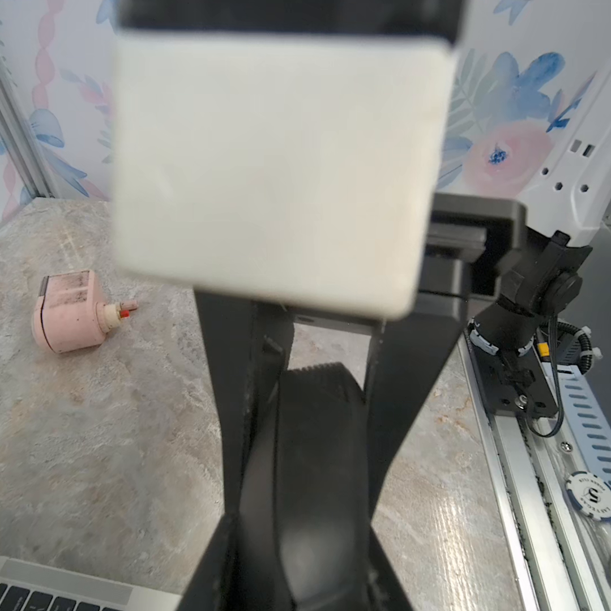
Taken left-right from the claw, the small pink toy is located 24 centimetres left.
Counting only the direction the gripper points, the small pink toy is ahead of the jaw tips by 31 centimetres.
